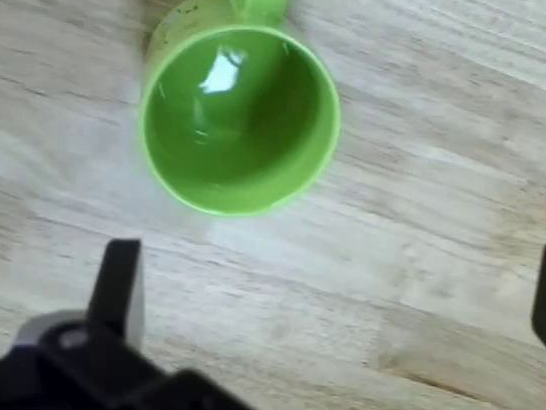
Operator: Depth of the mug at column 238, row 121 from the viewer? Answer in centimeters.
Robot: Its depth is about 39.5 cm.
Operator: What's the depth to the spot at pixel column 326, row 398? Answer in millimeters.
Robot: 500 mm, roughly.
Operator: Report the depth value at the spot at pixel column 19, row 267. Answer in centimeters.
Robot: The depth is 42.6 cm.
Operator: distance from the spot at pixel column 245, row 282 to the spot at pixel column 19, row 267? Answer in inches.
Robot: Somewhere around 5.4 in.
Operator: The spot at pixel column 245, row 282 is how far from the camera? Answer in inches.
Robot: About 17.8 in.
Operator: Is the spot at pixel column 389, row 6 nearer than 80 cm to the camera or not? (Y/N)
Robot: Y
